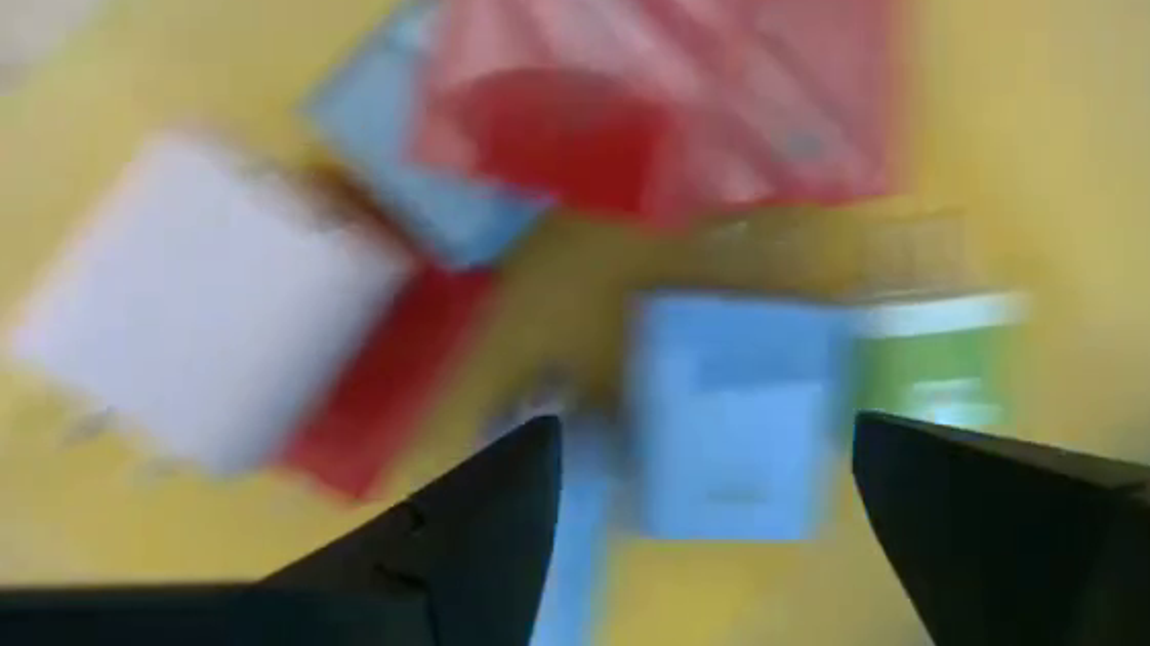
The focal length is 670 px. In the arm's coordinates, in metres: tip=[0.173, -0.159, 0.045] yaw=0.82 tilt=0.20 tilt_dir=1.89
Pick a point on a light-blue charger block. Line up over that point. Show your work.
Light-blue charger block: at (741, 361)
Where the gripper would land: (688, 392)
Error right in the image ≈ 0.012 m
Error up in the image ≈ 0.007 m
Image right, in the arm's axes = (cos(yaw), sin(yaw)) = (cos(0.82), sin(0.82)) = (0.682, 0.731)
Image up, in the arm's axes = (-sin(yaw), cos(yaw)) = (-0.731, 0.682)
Move = error right · image right + error up · image up = 0.012 · (0.682, 0.731) + 0.007 · (-0.731, 0.682) = (0.003, 0.014) m
New position = tip + move = (0.173, -0.159) + (0.003, 0.014) = (0.176, -0.145) m
Distance to move = √(0.003² + 0.014²) = 0.014 m
Lined up before moving (within 0.02 m)? 0.014 < 0.02, so yes
